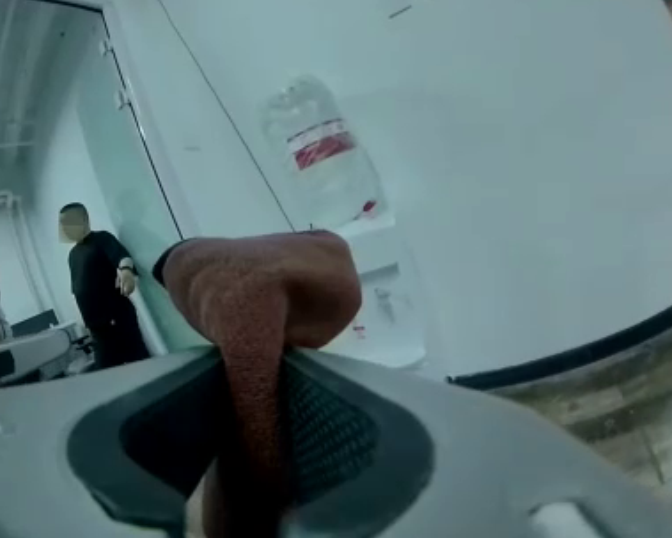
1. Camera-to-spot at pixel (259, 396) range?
around 0.100 m
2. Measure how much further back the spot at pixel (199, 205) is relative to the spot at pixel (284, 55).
around 0.200 m
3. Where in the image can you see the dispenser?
(382, 276)
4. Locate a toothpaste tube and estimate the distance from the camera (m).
can't see any toothpaste tube
